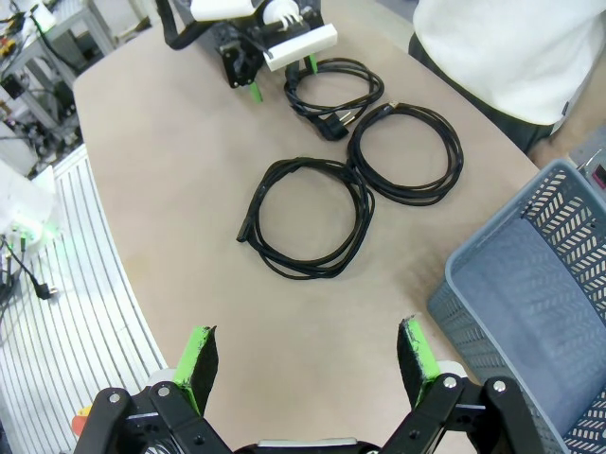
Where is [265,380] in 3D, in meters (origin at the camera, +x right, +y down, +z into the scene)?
(-0.044, 0.172, 0.374)

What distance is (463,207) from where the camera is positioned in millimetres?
430

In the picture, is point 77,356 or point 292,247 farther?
point 77,356

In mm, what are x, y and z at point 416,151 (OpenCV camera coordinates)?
(164, -119, 471)

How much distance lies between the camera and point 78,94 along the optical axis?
642mm

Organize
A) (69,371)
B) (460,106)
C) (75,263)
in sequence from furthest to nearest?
1. (75,263)
2. (69,371)
3. (460,106)

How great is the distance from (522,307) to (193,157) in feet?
1.704

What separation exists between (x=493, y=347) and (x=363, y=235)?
20.3 cm

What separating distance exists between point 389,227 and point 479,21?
0.345m

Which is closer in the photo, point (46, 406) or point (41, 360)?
point (46, 406)

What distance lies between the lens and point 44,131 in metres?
1.734

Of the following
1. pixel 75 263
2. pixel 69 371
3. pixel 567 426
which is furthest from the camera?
pixel 75 263

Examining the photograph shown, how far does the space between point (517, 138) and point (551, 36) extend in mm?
203

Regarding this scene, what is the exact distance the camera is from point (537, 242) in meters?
0.394

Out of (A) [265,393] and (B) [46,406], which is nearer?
(A) [265,393]

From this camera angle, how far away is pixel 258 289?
0.418m

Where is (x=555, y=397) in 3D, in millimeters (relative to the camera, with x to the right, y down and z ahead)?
(320, 209, 314)

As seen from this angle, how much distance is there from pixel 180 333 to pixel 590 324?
556 millimetres

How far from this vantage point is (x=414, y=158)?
46.7 centimetres

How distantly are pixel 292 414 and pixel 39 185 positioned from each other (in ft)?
2.771

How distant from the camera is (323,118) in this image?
0.502 metres

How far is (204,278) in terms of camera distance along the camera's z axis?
432mm

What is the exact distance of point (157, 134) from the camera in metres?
0.542
